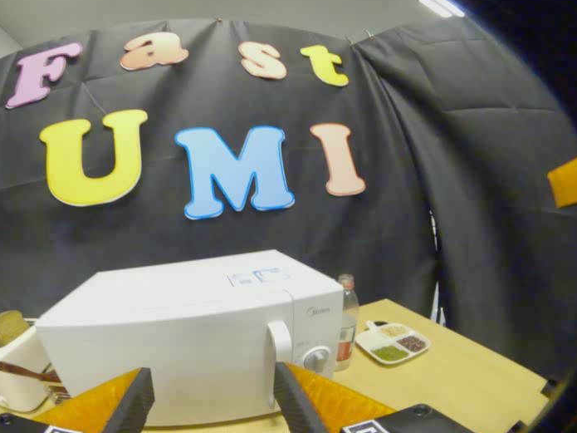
Tell me the distance between the microwave oven near (193, 339) and the surface at (241, 310).
A. 0.072 meters B. 0.034 meters
Answer:
A
Depth check: which is nearer the camera, the microwave oven near (193, 339) or the surface at (317, 61)?
A. the surface at (317, 61) B. the microwave oven near (193, 339)
Answer:
B
I'd like the distance from the camera to the surface at (385, 184).
A. 0.732 meters B. 2.019 meters C. 1.026 meters D. 1.439 meters
Answer:
C
Estimate how far from the lens the surface at (118, 170) is.
A. 1.275 meters B. 2.572 meters C. 0.632 meters
Answer:
C
Tell me the distance between the camera and the surface at (57, 219).
A. 0.905 meters B. 0.296 meters C. 1.582 meters D. 0.518 meters
Answer:
D
Roughly how far is the surface at (118, 170) from the surface at (105, 372) in the actual scene?
A. 1.021 meters B. 0.618 meters
Answer:
B
